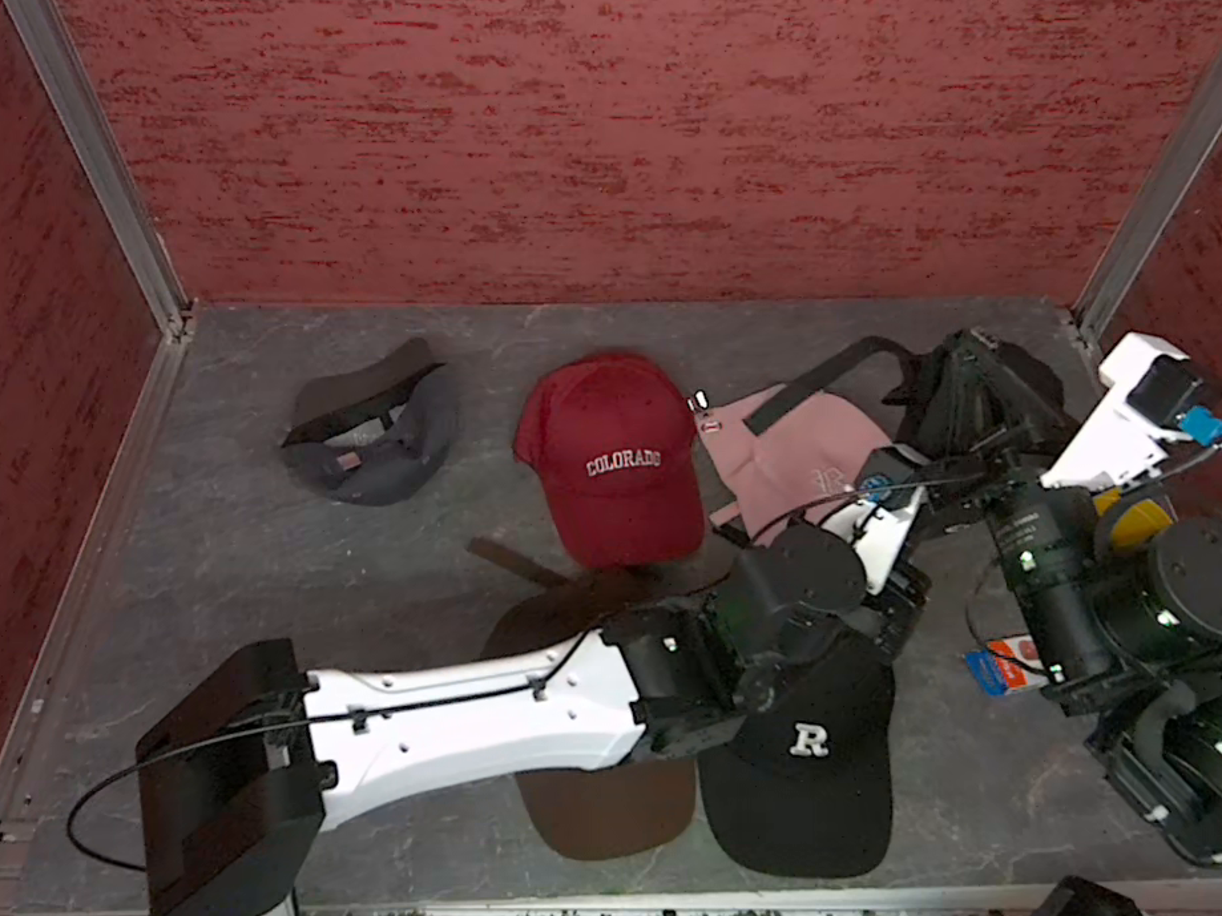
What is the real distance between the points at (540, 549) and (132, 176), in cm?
64.0
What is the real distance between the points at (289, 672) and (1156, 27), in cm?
101.4
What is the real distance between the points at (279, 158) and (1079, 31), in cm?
86.2
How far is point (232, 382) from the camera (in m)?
1.155
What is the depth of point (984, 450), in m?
0.565
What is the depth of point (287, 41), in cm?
97.9
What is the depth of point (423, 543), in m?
1.017
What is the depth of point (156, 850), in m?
0.455
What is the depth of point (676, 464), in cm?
105.3
